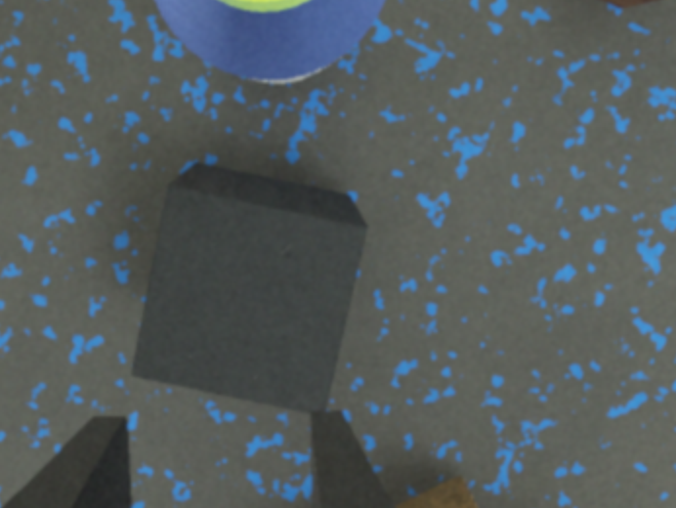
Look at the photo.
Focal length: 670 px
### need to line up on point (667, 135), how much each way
14.8 centimeters right; 4.0 centimeters up

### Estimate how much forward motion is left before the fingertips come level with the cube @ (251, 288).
9.5 centimeters

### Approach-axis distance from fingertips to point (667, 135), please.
15.0 centimeters

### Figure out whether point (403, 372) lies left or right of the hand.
right

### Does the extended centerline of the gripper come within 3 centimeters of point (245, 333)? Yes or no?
yes

